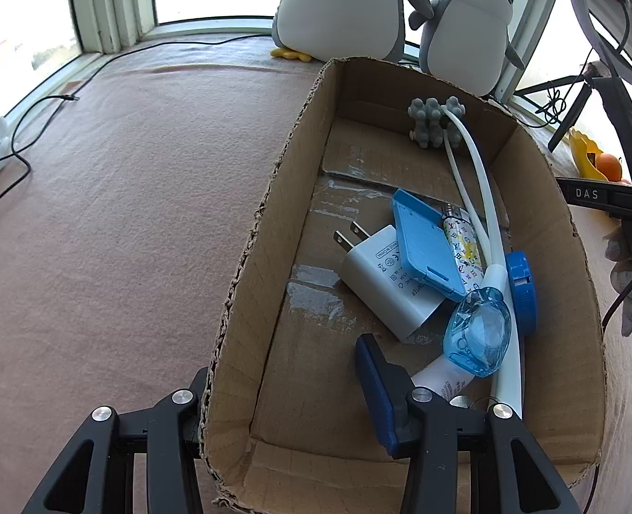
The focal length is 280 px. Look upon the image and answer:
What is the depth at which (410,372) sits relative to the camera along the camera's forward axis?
126mm

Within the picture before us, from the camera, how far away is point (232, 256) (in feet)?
0.50

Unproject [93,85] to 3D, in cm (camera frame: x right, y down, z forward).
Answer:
(-32.0, -26.0, 26.1)

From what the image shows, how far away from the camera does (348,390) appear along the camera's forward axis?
11.9 centimetres

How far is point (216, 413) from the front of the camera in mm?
63

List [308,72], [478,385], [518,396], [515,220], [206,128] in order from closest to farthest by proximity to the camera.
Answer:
[518,396] → [478,385] → [515,220] → [206,128] → [308,72]

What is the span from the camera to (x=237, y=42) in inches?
13.60

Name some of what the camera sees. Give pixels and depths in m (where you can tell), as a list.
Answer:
- flat blue case (425, 244): 0.136 m
- open cardboard box (301, 156)
- blue round cap (521, 290): 0.118 m
- clear blue bottle (480, 332)
- white plug charger (378, 285): 0.123 m

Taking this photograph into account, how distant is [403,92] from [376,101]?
25mm

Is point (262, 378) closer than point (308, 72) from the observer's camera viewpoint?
Yes

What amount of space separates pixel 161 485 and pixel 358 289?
0.371ft

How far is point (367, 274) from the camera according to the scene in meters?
0.12

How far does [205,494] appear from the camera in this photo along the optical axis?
87 millimetres

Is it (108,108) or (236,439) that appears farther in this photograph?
(108,108)

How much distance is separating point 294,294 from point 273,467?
0.268 feet

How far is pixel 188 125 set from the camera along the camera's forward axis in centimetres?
20.9

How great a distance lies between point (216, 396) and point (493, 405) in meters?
0.08

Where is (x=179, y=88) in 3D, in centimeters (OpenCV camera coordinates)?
(-14.5, -18.7, 24.5)
